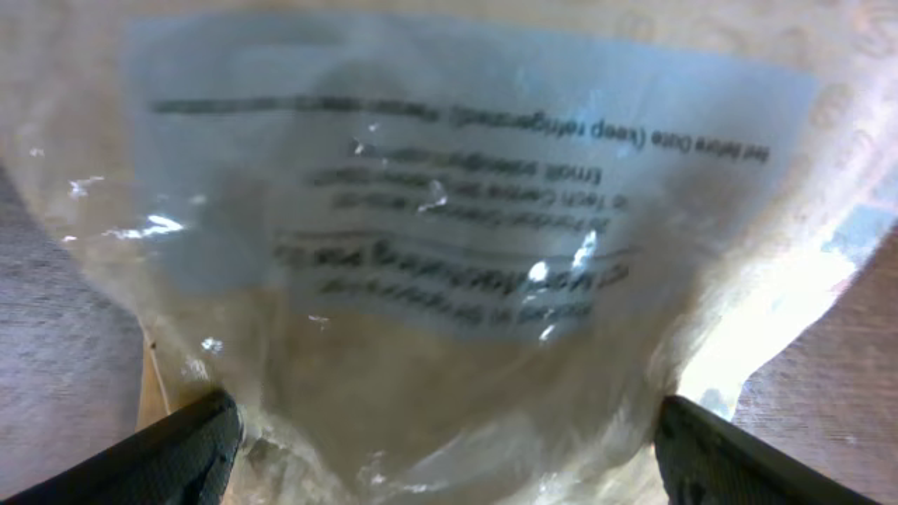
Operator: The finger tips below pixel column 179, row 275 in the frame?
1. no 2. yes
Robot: 2
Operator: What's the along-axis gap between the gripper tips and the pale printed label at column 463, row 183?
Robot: 1.0 cm
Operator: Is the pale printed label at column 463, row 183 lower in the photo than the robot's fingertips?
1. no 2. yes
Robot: 1
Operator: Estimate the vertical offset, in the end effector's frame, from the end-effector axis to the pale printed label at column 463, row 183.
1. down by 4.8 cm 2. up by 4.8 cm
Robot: 2
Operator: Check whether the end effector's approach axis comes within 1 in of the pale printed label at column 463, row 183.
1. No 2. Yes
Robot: 1
